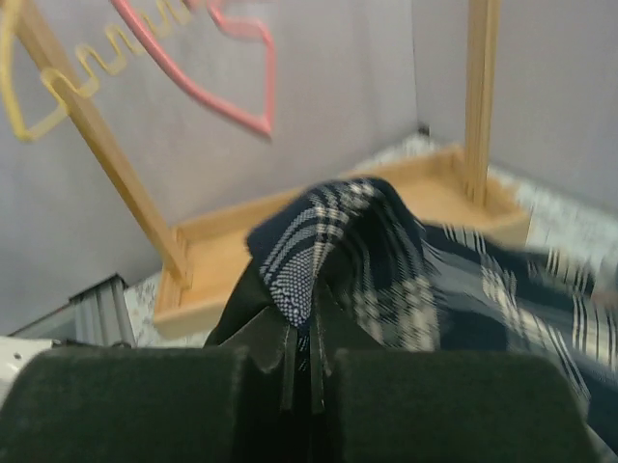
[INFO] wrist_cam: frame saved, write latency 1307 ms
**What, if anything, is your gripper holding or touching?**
a dark plaid cloth

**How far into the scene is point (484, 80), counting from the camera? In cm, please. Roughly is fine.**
51 centimeters.

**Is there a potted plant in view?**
No, there is no potted plant in view.

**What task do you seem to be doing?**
I seem to be handling a piece of clothing near a wooden rack with hangers, perhaps to hang it up.

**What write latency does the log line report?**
1307 ms

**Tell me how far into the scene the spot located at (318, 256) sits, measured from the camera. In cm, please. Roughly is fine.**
11 centimeters.

